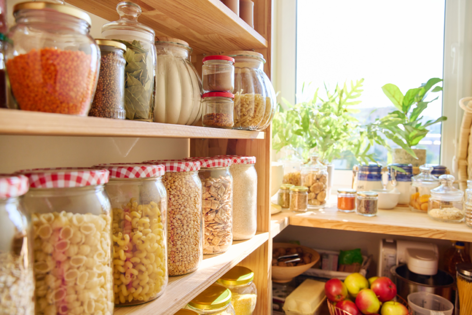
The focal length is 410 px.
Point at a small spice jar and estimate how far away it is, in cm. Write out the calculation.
Pixel: (110, 81)
Edge pixels: (107, 117), (112, 41)
Size in the image = sqrt((112 - 107)^2 + (117 - 41)^2) = 76 px
Real size ≈ 9.7 cm
Depth = focal length * real size / size in the image = 410 * 9.7 / 76 = 52.3 cm
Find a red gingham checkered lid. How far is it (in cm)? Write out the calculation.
Pixel: (65, 176)
Edge pixels: (17, 172), (107, 176)
Size in the image = sqrt((107 - 17)^2 + (176 - 172)^2) = 90 px
Real size ≈ 10.5 cm
Depth = focal length * real size / size in the image = 410 * 10.5 / 90 = 47.8 cm
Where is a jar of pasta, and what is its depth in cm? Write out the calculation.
Pixel: (138, 231)
Edge pixels: (135, 164), (141, 302)
Size in the image = sqrt((141 - 135)^2 + (302 - 164)^2) = 138 px
Real size ≈ 19.5 cm
Depth = focal length * real size / size in the image = 410 * 19.5 / 138 = 57.9 cm
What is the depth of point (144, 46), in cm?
59.2
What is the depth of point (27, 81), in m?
0.416
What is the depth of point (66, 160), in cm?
70.6
